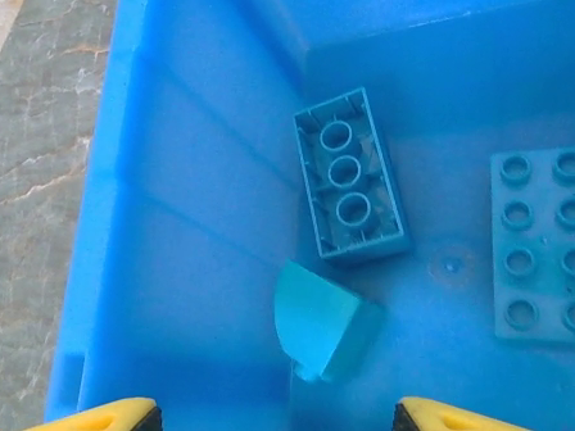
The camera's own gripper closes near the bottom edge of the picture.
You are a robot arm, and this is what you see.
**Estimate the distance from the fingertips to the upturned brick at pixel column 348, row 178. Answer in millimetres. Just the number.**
123

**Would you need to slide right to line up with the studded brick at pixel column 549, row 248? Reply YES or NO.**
YES

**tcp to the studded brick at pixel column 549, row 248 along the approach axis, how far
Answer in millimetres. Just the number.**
70

